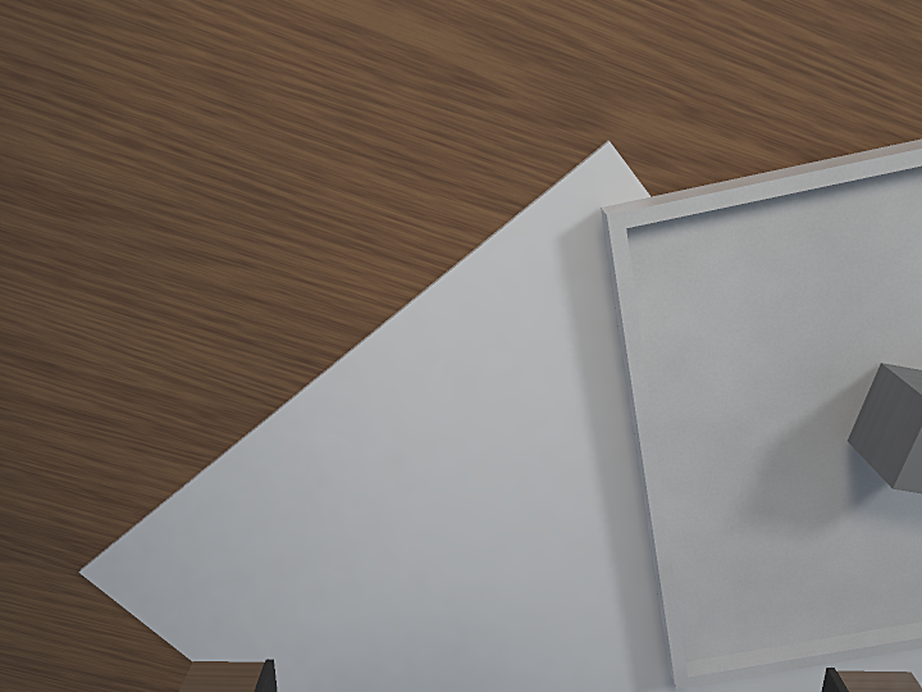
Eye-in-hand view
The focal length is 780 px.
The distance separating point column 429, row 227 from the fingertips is fifteen centimetres.
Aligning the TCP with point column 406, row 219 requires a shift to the left.
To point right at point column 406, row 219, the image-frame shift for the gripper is up.
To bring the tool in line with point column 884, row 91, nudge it right.
